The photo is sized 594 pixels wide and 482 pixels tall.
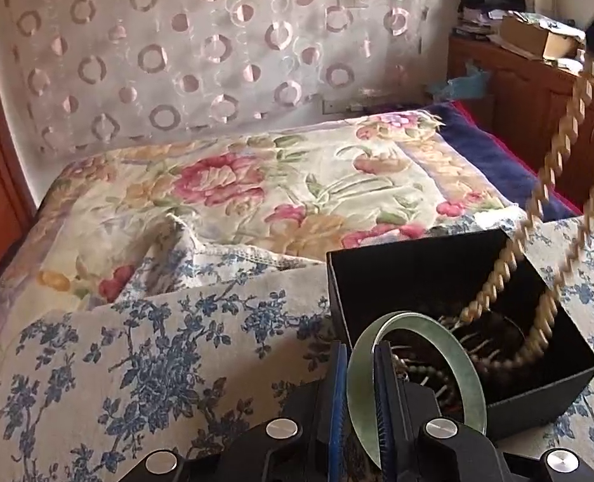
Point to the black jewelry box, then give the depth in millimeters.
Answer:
(546, 399), 155 millimeters

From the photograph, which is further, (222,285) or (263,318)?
(222,285)

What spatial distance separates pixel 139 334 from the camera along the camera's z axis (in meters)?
0.281

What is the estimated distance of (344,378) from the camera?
10.3 cm

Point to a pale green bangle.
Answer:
[472, 382]

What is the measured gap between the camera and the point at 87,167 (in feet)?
3.849

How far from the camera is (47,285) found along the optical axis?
688 millimetres

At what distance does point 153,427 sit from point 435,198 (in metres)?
0.843

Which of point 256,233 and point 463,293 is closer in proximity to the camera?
point 463,293

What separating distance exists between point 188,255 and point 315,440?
0.679m

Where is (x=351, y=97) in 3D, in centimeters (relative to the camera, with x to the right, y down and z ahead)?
(27.5, -77.8, 200.9)

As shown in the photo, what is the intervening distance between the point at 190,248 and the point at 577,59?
1.710 metres

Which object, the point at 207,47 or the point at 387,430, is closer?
the point at 387,430

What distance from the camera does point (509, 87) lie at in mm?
1541

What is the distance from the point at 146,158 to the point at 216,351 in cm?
113.0

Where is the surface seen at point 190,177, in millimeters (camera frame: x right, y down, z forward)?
(-317, -185, 1118)

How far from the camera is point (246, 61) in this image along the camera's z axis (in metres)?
1.819

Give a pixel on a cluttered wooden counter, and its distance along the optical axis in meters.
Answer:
(552,78), 1.261 meters

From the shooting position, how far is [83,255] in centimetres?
81.5

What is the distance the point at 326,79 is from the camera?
1947 millimetres
